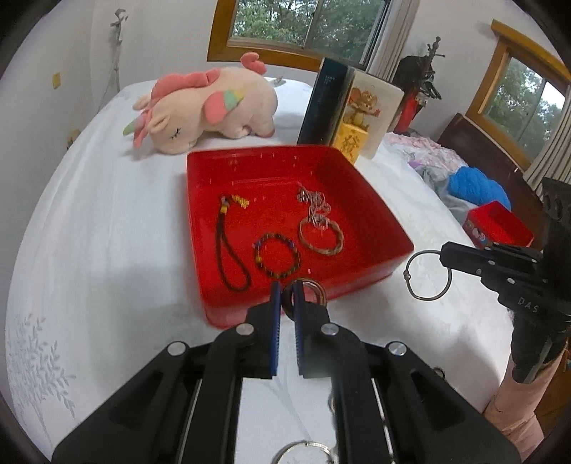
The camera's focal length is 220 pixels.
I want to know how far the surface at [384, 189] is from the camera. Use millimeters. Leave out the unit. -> 439
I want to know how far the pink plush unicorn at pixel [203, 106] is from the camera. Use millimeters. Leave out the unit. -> 310
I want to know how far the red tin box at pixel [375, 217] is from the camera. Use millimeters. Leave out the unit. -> 303
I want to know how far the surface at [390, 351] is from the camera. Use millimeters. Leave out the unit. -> 64
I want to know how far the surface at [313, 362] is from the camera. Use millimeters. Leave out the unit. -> 68
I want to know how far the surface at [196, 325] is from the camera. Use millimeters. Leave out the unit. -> 201
